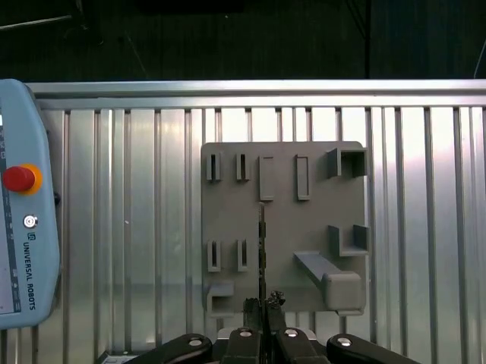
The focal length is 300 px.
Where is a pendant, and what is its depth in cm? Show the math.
Position in the image: (23, 227)
Edge pixels: (29, 89), (29, 326)
Size in the image = 326 − 89 = 237 px
True size ≈ 28.2 cm
Distance = focal length × true size ÷ size in the image = 300 × 28.2 ÷ 237 = 35.7 cm
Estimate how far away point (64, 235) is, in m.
0.38
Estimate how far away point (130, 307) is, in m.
0.38
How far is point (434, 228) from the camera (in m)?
0.39
